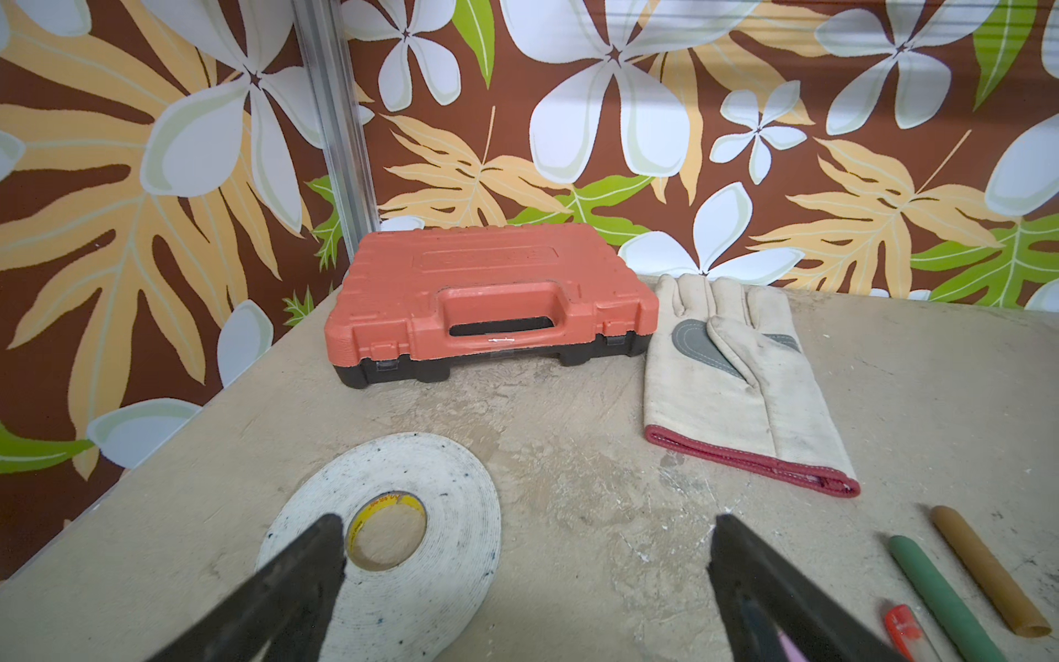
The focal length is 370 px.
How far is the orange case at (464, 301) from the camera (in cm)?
29.8
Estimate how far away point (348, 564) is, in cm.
18.4
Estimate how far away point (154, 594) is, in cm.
17.9
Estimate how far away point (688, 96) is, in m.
0.40
